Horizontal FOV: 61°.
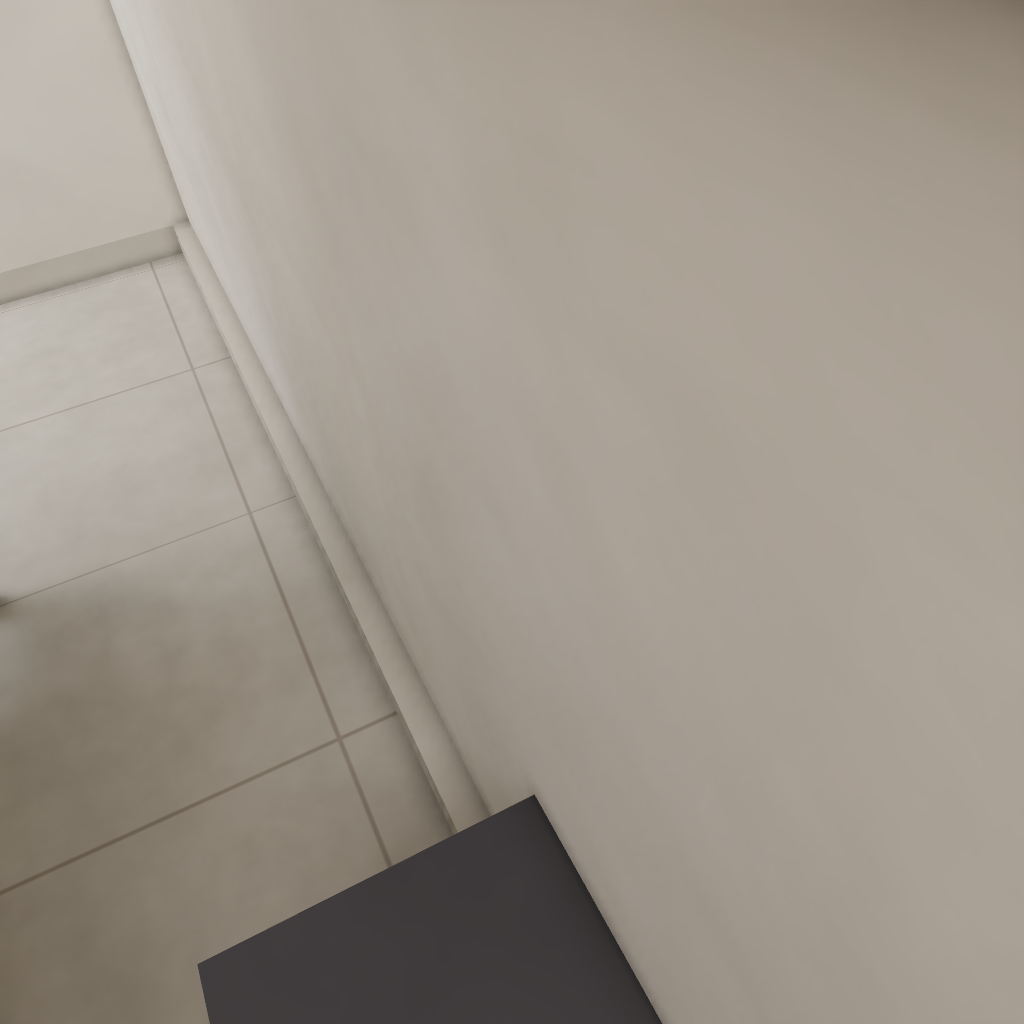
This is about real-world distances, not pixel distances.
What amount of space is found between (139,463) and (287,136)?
1393mm

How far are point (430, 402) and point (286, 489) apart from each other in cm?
130.3

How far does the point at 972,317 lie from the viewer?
16.9cm

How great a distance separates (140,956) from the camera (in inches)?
46.78

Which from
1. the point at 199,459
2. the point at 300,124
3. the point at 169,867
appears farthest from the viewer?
the point at 199,459

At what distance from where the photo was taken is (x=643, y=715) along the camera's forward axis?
17.33 inches

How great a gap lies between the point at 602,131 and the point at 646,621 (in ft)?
0.680

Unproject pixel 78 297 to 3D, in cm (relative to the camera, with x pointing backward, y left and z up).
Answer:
(-251.2, 125.1, 61.9)

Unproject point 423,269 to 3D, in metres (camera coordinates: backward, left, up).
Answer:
(-0.505, 0.051, 0.141)

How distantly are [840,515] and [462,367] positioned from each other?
311mm

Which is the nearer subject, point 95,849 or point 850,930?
point 850,930

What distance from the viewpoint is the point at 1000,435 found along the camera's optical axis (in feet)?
0.569

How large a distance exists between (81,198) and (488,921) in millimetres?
2411

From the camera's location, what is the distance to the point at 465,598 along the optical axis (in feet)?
2.524

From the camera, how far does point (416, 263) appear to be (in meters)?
0.514

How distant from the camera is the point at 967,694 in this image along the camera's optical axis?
0.211m

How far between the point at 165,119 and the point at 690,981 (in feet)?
6.692

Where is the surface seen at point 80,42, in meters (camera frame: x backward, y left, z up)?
(-2.220, 1.101, 1.198)

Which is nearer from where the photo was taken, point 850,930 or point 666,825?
point 850,930

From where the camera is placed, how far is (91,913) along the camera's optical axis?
1236mm

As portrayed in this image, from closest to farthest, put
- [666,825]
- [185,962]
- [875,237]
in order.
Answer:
[875,237] → [666,825] → [185,962]

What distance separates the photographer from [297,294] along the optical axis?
3.396 ft

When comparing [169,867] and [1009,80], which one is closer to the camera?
[1009,80]
